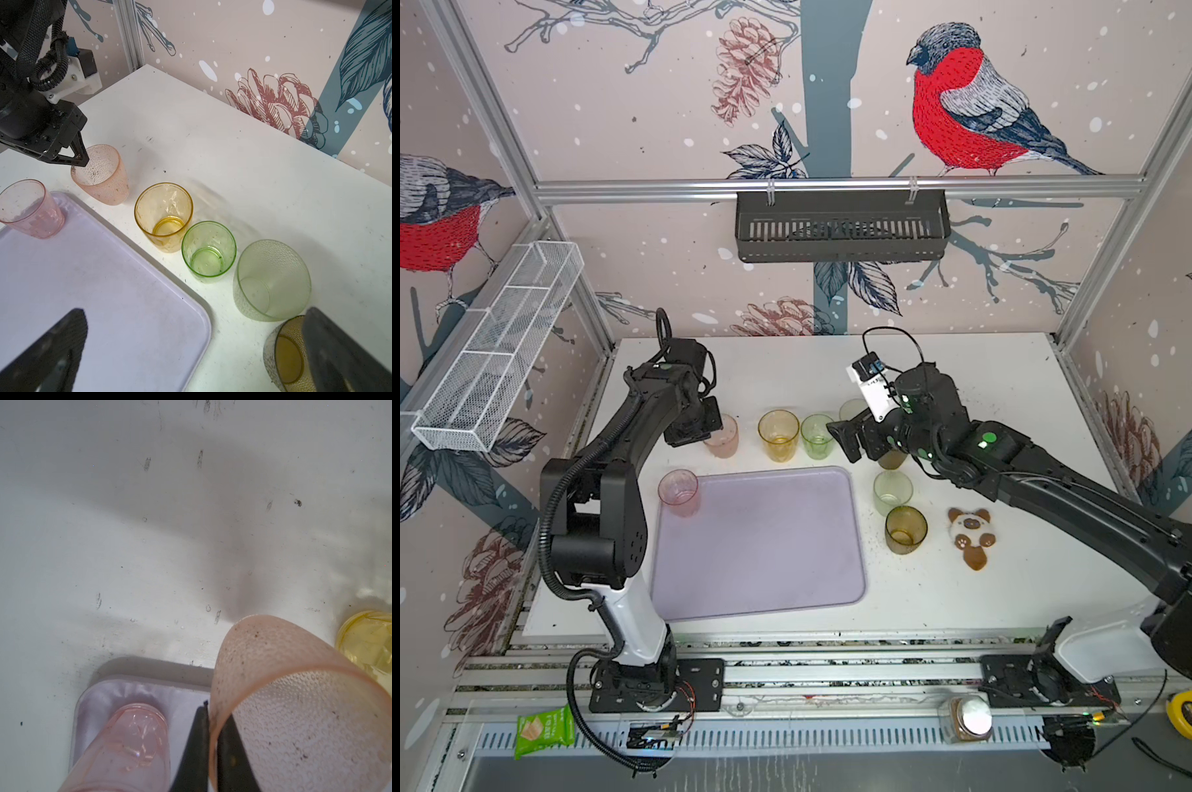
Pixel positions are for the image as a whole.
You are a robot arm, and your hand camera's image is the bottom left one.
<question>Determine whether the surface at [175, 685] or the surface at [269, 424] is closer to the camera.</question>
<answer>the surface at [269, 424]</answer>
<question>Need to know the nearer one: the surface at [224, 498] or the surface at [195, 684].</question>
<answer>the surface at [224, 498]</answer>
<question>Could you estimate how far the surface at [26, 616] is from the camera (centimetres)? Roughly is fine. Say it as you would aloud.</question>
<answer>nineteen centimetres</answer>
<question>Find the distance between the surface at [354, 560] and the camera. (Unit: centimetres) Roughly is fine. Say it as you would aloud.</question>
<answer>eighteen centimetres</answer>
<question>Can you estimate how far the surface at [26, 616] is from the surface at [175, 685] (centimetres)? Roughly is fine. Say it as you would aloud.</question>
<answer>thirteen centimetres</answer>
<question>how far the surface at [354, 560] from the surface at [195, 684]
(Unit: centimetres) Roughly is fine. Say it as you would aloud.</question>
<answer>seventeen centimetres</answer>
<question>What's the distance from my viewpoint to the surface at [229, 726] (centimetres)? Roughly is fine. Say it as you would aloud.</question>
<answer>eight centimetres</answer>
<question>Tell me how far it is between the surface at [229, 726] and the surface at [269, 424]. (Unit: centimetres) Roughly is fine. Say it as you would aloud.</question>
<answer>nineteen centimetres</answer>
